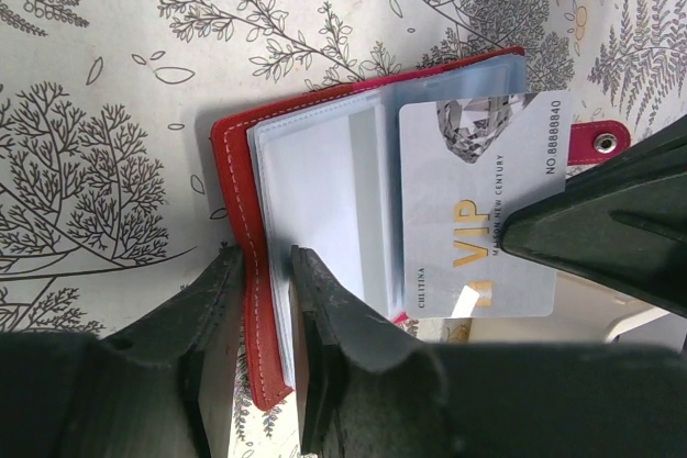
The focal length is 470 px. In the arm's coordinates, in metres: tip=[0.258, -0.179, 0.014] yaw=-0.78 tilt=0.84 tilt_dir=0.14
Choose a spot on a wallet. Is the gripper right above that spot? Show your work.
Wallet: pixel (306, 147)
Going straight down, the gripper lands at: (267, 258)
Gap right in the picture: about 0.014 m
Gap up in the picture: about 0.034 m
Picture right, in the arm's axes = (cos(yaw), sin(yaw)) = (cos(-0.78), sin(-0.78)) = (0.711, -0.703)
Picture up, in the arm's axes = (-sin(yaw), cos(yaw)) = (0.703, 0.711)
Move = gap right * picture right + gap up * picture up = 0.014 * (0.711, -0.703) + 0.034 * (0.703, 0.711) = (0.034, 0.014) m
Goal = tip + move = (0.258, -0.179) + (0.034, 0.014) = (0.292, -0.165) m
Length of the move = sqrt(0.034^2 + 0.014^2) = 0.037 m
Lined up (within 0.02 m)? 0.037 >= 0.02, so no
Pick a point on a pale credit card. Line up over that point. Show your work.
Pale credit card: pixel (484, 144)
Going straight down, the gripper lands at: (267, 258)
Gap right in the picture: about 0.069 m
Gap up in the picture: about 0.034 m
Picture right, in the arm's axes = (cos(yaw), sin(yaw)) = (cos(-0.78), sin(-0.78)) = (0.711, -0.703)
Picture up, in the arm's axes = (-sin(yaw), cos(yaw)) = (0.703, 0.711)
Move = gap right * picture right + gap up * picture up = 0.069 * (0.711, -0.703) + 0.034 * (0.703, 0.711) = (0.073, -0.024) m
Goal = tip + move = (0.258, -0.179) + (0.073, -0.024) = (0.331, -0.203) m
Length of the move = sqrt(0.073^2 + (-0.024)^2) = 0.077 m
Already lined up (within 0.02 m)? 0.077 >= 0.02, so no
